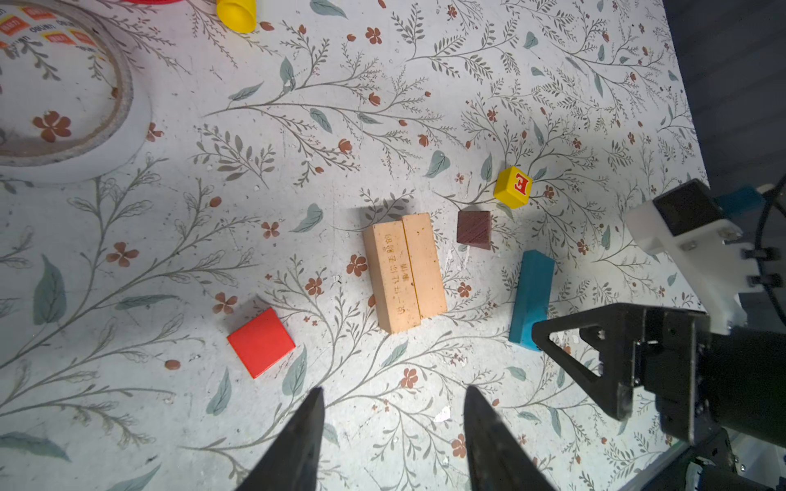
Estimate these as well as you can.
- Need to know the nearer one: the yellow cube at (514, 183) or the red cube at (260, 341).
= red cube
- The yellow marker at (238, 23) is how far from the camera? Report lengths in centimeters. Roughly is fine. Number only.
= 20
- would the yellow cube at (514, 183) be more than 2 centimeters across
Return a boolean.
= True
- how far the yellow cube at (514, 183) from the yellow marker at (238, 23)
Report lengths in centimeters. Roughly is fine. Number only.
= 26
